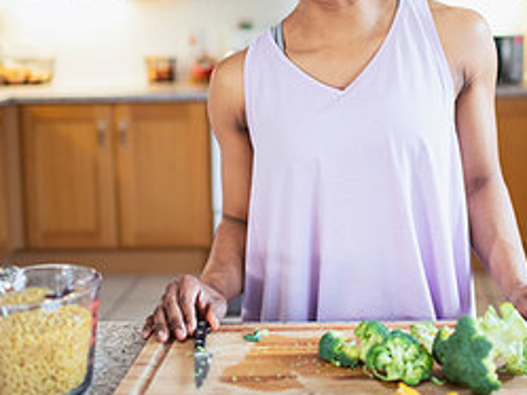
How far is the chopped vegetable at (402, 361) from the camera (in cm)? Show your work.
Edges: (363, 358), (433, 359)
Real span across the line of sight ≈ 7.9 cm
Apparent span = √((433 − 363)² + (359 − 358)²) = 70 px
Focal length ≈ 840 px
Depth = focal length × real span ÷ apparent span = 840 × 7.9 ÷ 70 = 94.8 cm
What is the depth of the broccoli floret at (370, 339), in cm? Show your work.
Edges: (388, 326), (360, 358)
Real span across the line of sight ≈ 5.0 cm
Apparent span = √((388 − 360)² + (358 − 326)²) = 43 px
Depth = focal length × real span ÷ apparent span = 840 × 5.0 ÷ 43 = 97.7 cm
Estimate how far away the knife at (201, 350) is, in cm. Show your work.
Edges: (200, 319), (200, 388)
Real span across the line of sight ≈ 8.4 cm
Apparent span = 388 − 319 = 69 px
Depth = focal length × real span ÷ apparent span = 840 × 8.4 ÷ 69 = 102.3 cm
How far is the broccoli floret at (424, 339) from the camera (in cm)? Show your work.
Edges: (431, 321), (431, 355)
Real span across the line of sight ≈ 4.1 cm
Apparent span = 355 − 321 = 34 px
Depth = focal length × real span ÷ apparent span = 840 × 4.1 ÷ 34 = 101.3 cm
